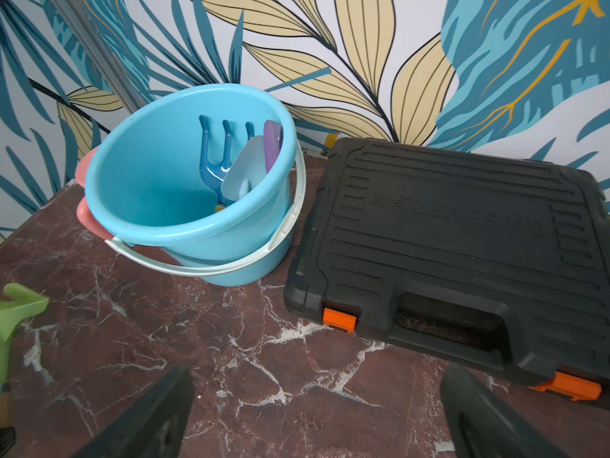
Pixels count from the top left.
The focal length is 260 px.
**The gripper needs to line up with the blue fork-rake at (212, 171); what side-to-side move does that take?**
left: 14.6 cm

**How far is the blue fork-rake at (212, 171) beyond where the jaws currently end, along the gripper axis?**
29.4 cm

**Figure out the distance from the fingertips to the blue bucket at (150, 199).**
32.9 cm

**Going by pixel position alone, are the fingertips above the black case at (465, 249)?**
no

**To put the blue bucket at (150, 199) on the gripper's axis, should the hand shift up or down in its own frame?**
down

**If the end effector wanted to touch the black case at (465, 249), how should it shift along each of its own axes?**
right: 17.3 cm, down: 6.8 cm, forward: 20.2 cm

